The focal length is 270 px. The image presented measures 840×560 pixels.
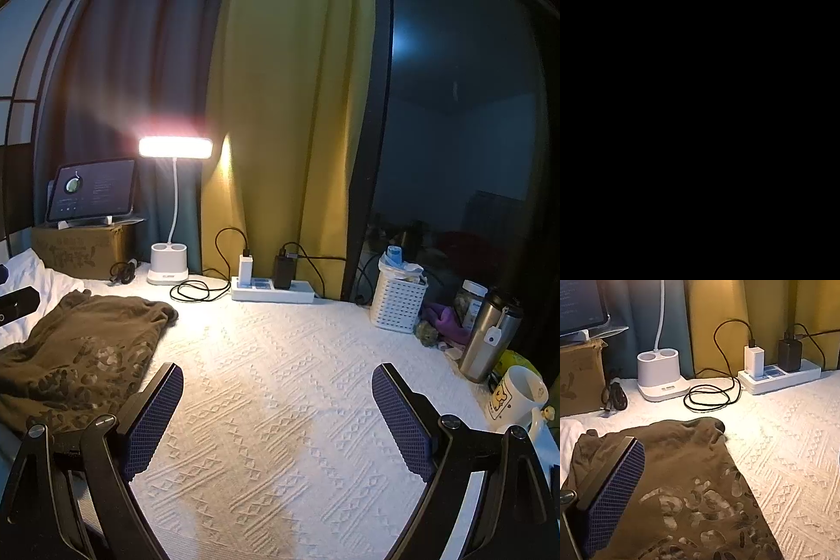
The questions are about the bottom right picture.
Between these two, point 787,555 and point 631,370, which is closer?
point 787,555

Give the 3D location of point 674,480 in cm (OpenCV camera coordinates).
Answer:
(-3.4, 7.7, 34.0)

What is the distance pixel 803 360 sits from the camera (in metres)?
0.620

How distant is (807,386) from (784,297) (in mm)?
207

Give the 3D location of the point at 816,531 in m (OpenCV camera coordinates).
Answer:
(0.127, 0.135, 0.277)

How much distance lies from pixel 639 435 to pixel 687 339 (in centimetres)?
27.0

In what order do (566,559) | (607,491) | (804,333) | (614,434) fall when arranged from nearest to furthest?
(566,559)
(607,491)
(614,434)
(804,333)

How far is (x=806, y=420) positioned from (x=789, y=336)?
0.205 metres

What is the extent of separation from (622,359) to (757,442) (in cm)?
35.2

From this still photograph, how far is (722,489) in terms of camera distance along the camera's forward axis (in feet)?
1.069

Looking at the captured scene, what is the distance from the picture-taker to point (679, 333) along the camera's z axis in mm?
561

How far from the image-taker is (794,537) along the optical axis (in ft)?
0.911

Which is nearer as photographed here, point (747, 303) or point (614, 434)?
point (614, 434)

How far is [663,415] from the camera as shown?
0.502 metres

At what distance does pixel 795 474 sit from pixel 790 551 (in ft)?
0.412

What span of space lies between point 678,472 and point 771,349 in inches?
15.02

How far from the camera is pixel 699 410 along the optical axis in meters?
0.510

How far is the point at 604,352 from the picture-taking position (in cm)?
57.5

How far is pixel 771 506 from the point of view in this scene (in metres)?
0.320

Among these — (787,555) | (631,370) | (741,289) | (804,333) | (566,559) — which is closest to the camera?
(566,559)

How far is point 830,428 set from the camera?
0.434m

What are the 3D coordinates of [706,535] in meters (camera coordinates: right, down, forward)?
(0.003, 0.122, 0.269)

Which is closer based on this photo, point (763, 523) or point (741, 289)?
point (763, 523)
